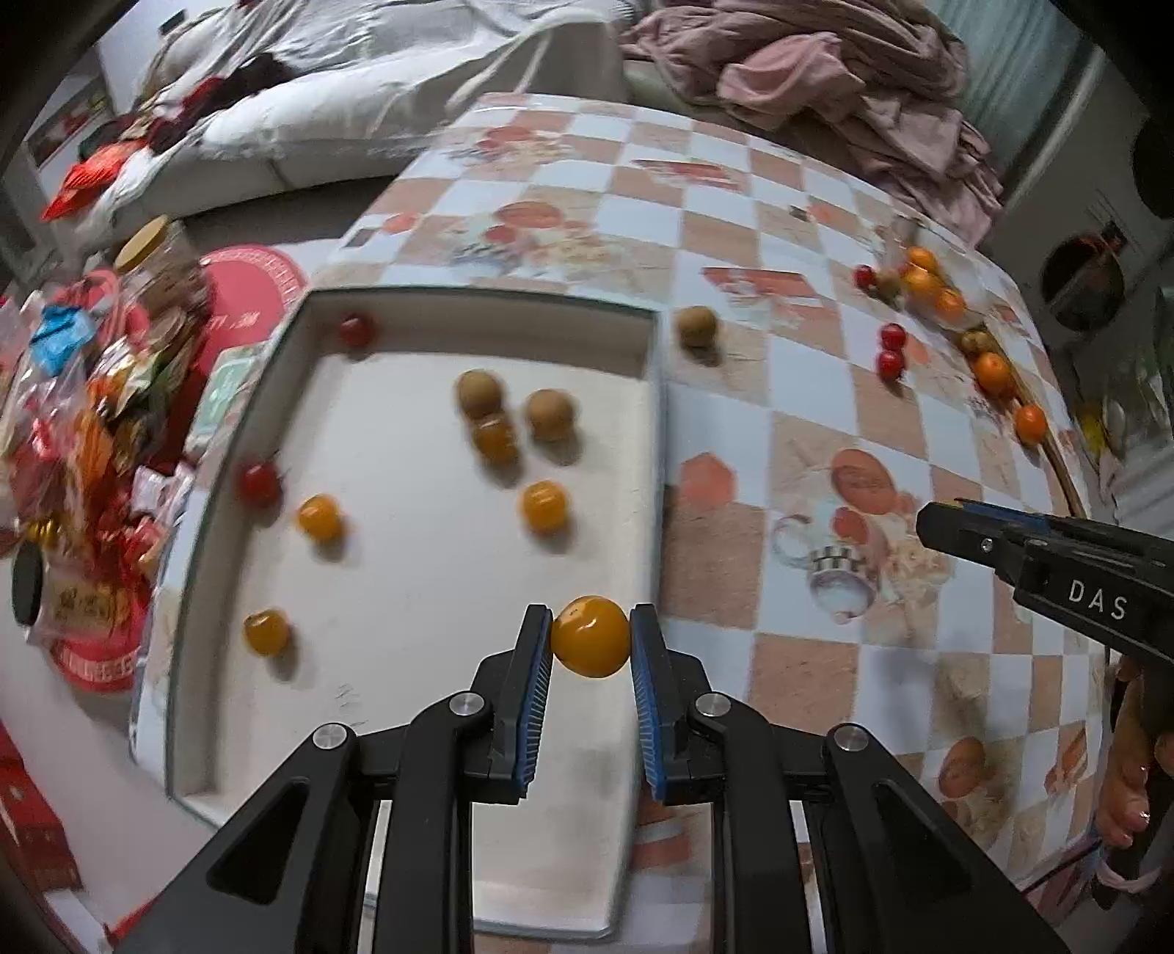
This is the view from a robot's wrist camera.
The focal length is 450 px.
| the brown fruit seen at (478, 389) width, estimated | 2.2 cm. |
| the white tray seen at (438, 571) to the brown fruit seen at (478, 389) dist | 8.6 cm. |
